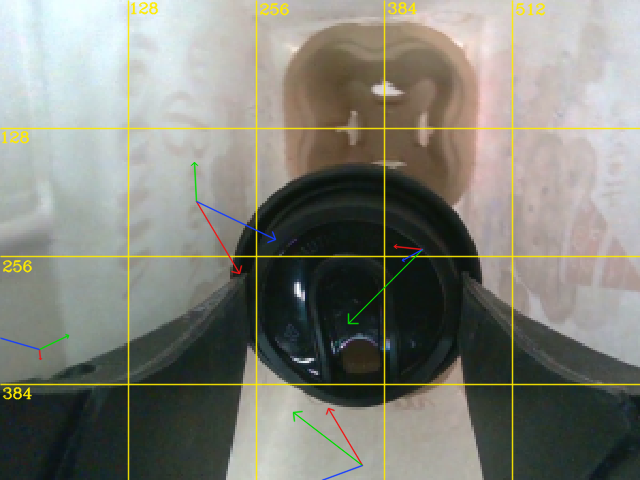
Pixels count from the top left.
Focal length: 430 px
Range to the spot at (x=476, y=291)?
The depth is 12 cm.
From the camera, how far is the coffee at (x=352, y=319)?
Around 14 cm.
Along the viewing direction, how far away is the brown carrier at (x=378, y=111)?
Estimated at 22 cm.
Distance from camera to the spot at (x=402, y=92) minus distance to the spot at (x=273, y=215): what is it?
About 8 cm further away.
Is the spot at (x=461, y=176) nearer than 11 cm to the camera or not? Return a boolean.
false
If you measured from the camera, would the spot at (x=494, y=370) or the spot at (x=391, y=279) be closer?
Should be the spot at (x=494, y=370).
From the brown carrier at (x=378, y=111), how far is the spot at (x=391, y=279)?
They're about 12 cm apart.
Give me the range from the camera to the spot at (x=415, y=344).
Close to 14 cm.
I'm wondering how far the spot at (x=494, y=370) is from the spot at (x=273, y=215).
About 8 cm.
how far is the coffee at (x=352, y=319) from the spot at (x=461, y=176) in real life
Straight line: 13 cm.
